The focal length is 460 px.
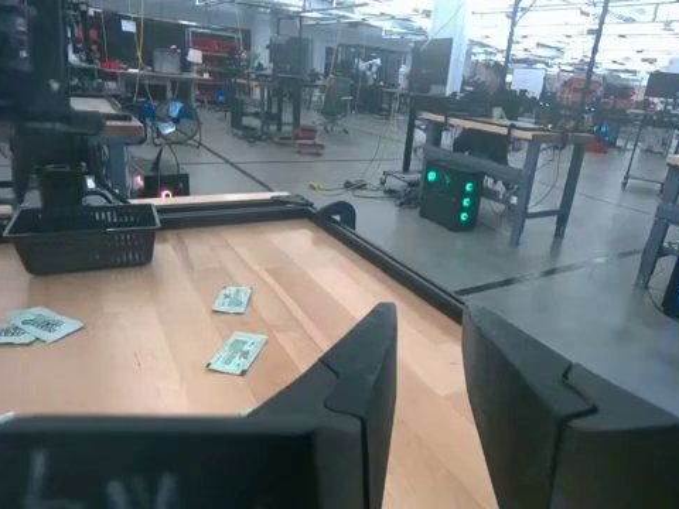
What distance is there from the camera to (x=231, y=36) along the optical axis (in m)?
4.372

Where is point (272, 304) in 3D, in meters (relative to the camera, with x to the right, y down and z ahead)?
(-0.075, 0.057, 0.528)

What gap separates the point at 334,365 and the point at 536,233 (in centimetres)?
378.3

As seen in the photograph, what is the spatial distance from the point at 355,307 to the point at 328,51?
4506mm

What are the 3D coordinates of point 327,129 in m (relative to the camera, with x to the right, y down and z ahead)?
(-0.121, -1.359, 4.984)

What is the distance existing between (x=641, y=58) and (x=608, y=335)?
2.954 m

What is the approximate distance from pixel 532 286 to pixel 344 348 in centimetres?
280.8

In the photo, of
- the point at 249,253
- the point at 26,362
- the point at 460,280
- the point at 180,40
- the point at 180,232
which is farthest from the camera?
the point at 180,40

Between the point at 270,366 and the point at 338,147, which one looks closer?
the point at 270,366

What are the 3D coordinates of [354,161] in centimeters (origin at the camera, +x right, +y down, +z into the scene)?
(15.7, -92.5, 456.9)

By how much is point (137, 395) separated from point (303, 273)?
0.277m

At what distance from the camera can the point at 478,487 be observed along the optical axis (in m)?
0.301

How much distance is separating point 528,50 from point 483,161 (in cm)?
125.5

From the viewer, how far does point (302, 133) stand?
15.406ft

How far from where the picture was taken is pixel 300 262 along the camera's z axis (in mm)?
648

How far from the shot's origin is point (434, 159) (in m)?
3.572

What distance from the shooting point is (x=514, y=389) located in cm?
7.2

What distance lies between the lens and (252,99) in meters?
4.710

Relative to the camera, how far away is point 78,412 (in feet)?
1.159

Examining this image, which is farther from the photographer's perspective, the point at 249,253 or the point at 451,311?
the point at 249,253

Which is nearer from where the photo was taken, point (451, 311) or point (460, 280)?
point (451, 311)

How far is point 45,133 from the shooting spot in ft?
1.556

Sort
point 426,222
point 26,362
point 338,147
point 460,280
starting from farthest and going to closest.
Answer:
point 338,147 > point 426,222 > point 460,280 > point 26,362
